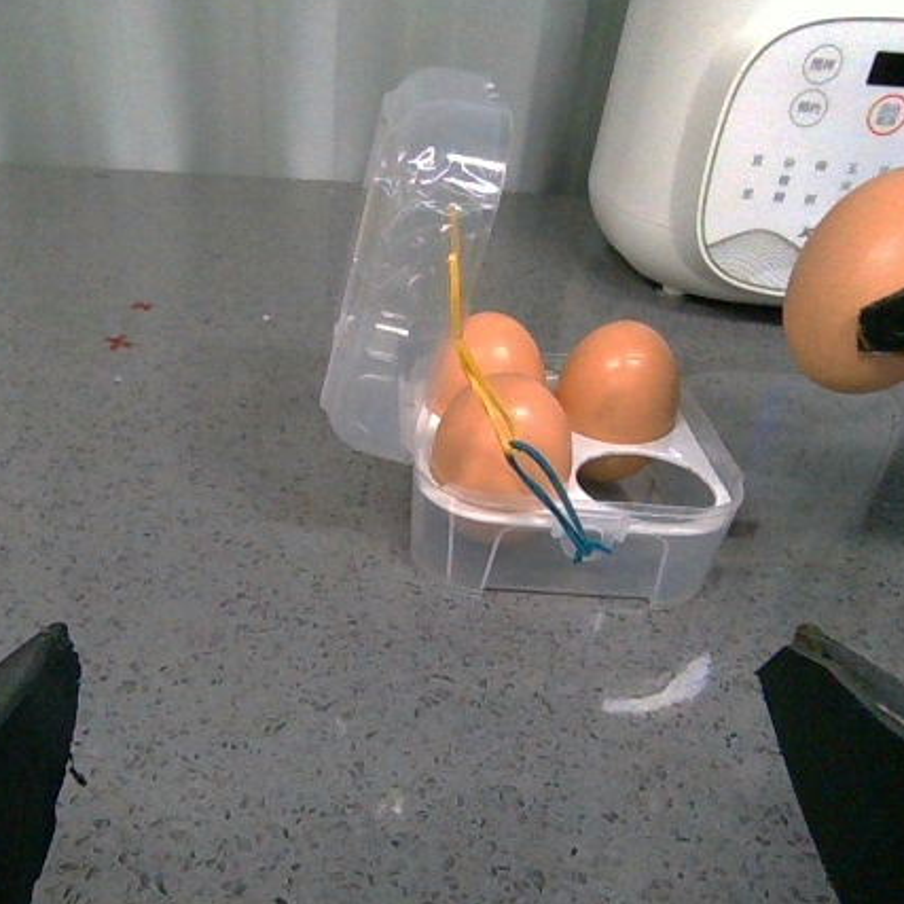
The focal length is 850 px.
how far is the hand from the egg at column 888, row 276 at the finger tips
Roughly is fine. 19 centimeters in a straight line.
Robot, how far forward along the tool axis is the box at column 581, row 540 from your fingertips? Roughly is fine. The box at column 581, row 540: 12 centimeters.
How far do I need to slide sideways to line up with the box at column 581, row 540? Roughly is fine. 6 centimeters right to line up with the box at column 581, row 540.
